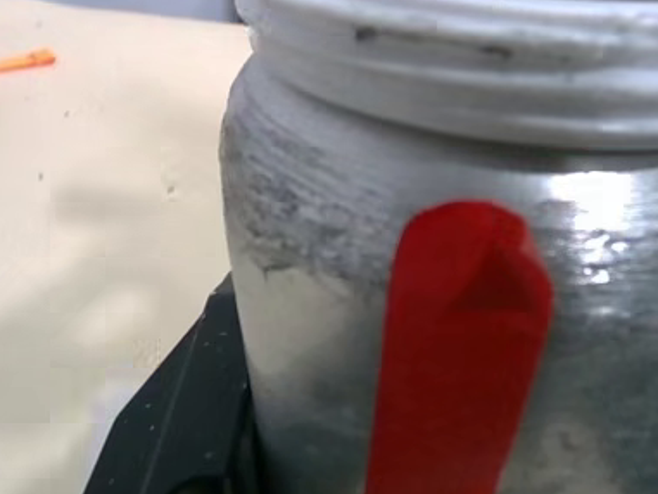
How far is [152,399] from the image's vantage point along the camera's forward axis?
6.7 centimetres

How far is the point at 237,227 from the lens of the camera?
0.197 ft

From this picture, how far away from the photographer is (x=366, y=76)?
0.052 m

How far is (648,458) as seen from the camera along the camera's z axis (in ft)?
0.181

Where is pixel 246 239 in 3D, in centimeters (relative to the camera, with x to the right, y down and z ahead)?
(-0.7, -0.1, 5.9)

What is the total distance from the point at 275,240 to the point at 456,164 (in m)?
0.016

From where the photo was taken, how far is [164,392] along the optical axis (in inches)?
2.67

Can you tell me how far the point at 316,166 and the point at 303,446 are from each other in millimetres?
24

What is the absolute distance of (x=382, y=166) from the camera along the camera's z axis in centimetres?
5.4

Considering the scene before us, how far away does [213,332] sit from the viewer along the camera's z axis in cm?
7.4

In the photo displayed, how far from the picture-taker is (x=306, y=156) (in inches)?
2.20

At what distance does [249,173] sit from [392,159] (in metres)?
0.013

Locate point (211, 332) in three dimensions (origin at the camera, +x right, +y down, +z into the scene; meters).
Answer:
(-0.012, 0.009, 0.074)

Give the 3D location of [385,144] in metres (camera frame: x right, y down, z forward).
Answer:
(0.004, -0.008, 0.054)

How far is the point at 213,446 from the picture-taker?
0.062m
